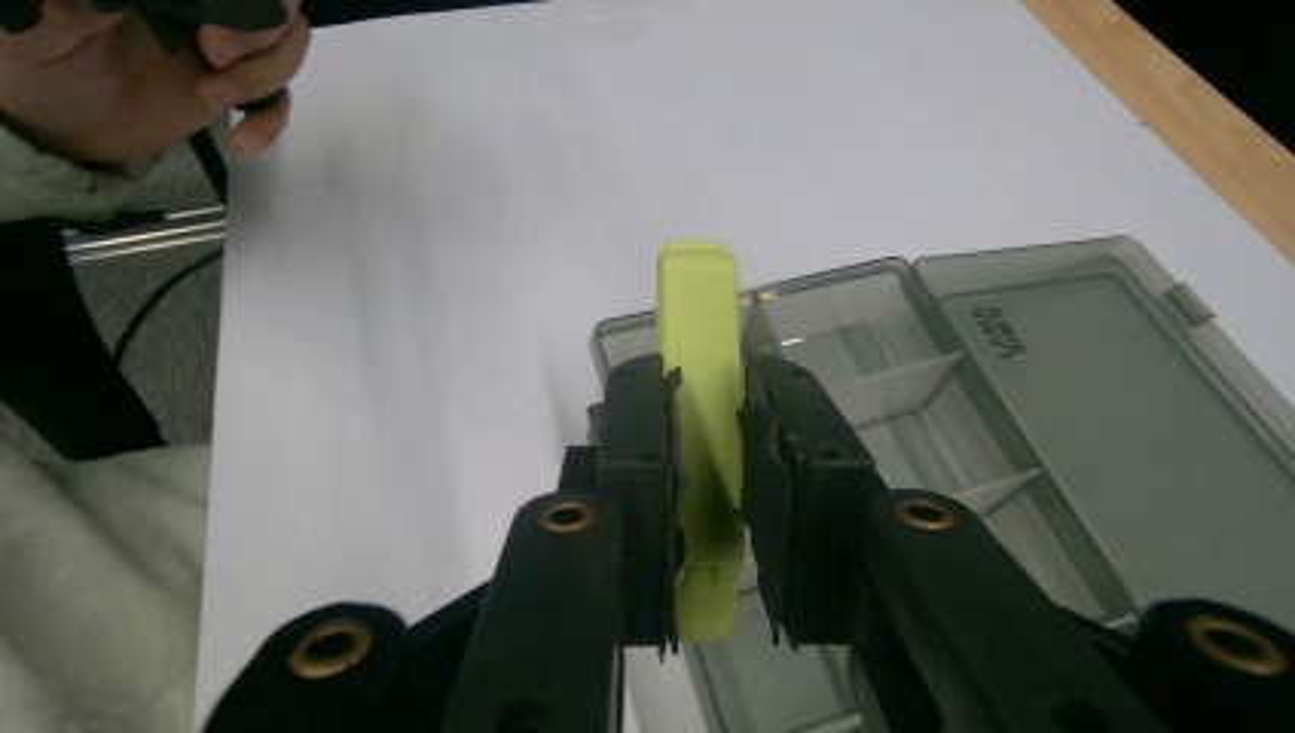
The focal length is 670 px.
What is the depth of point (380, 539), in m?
0.242
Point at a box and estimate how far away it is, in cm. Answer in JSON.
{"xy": [1055, 398], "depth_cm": 27.2}
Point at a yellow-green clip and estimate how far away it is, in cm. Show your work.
Location: (704, 444)
Endpoints: (694, 244), (717, 640)
Span in the image = sqrt((717 - 694)**2 + (640 - 244)**2) = 397 px
Physical span ~ 5.8 cm
Distance = focal length * physical span / span in the image = 670 * 5.8 / 397 = 9.8 cm
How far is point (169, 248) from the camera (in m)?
1.166
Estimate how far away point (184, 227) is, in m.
1.192
